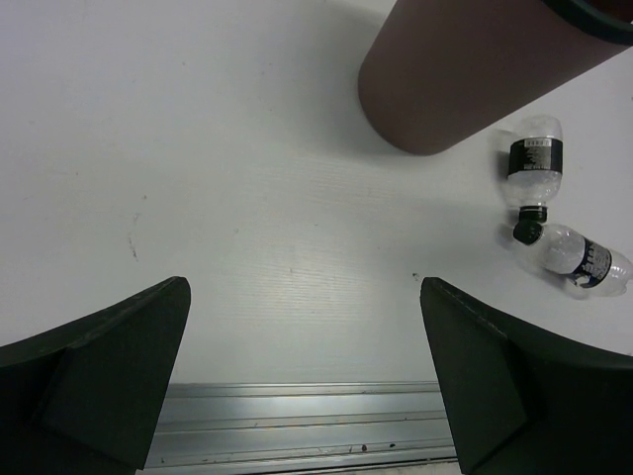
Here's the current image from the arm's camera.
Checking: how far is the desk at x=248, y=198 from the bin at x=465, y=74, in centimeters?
22.9 cm
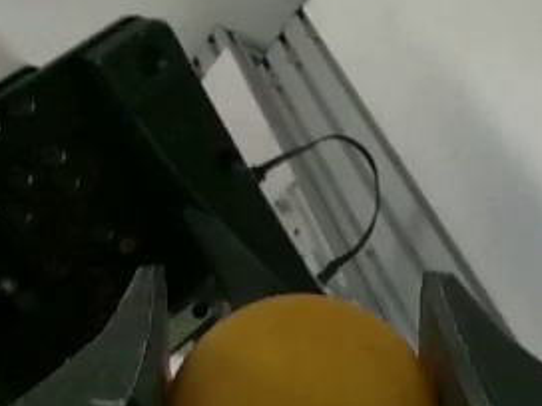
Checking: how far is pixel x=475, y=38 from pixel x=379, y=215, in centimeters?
13.8 cm
